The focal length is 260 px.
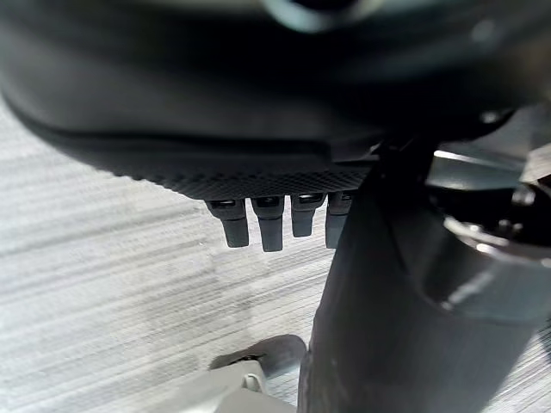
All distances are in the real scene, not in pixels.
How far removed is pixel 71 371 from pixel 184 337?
19.9cm

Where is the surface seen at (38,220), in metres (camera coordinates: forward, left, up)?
(0.474, 0.454, -0.007)

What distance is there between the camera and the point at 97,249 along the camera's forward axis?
48.7 centimetres

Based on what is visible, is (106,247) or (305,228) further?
(106,247)

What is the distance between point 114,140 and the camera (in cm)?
6.2

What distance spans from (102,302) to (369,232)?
57.2 cm

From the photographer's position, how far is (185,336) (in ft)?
1.638

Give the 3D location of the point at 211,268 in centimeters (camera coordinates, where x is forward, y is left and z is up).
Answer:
(51.9, 15.1, -10.2)

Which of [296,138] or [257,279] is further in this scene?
[257,279]

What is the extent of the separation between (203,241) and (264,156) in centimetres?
48.7

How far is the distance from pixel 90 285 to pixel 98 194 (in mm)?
168

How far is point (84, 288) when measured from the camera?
478 millimetres

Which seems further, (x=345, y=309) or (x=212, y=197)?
(x=212, y=197)

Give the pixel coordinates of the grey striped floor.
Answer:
[104, 292]

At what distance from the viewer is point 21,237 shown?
0.468 metres

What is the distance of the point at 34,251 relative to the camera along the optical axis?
0.469 m

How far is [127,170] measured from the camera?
72 mm

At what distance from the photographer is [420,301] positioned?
54mm
